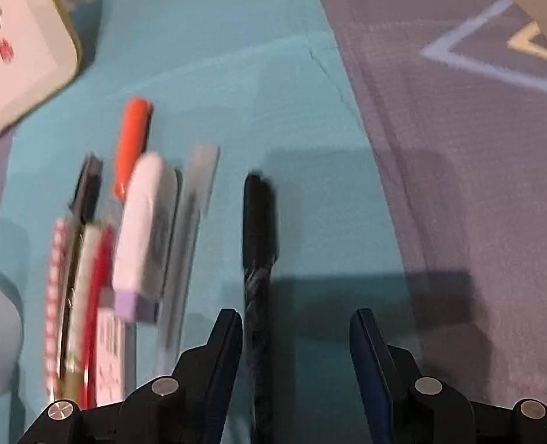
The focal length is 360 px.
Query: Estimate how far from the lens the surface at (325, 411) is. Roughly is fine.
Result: Approximately 0.12 m.
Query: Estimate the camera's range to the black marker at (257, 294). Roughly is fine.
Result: Approximately 0.14 m.
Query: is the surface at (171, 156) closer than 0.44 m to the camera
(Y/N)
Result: Y.
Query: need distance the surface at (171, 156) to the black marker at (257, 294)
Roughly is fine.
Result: Approximately 0.09 m.
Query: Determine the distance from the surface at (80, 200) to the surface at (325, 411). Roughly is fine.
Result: Approximately 0.16 m.
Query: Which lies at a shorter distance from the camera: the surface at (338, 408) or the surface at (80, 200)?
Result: The surface at (338, 408).
